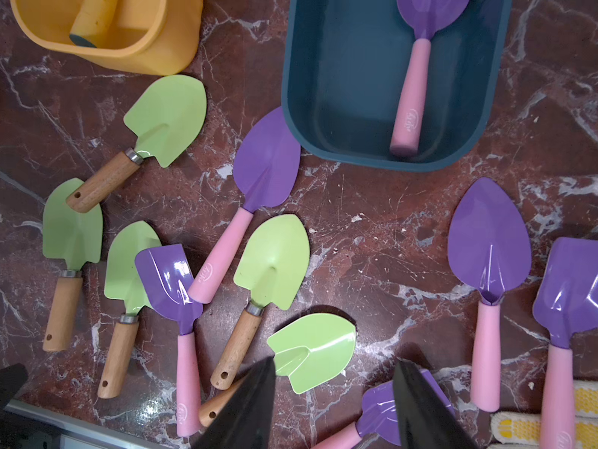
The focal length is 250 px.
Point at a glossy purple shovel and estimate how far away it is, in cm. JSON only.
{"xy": [161, 264], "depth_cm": 28.8}
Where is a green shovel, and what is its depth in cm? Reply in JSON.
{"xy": [136, 237], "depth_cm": 30.6}
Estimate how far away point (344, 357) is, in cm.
28.2
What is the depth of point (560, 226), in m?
0.251
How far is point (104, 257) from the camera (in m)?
0.320
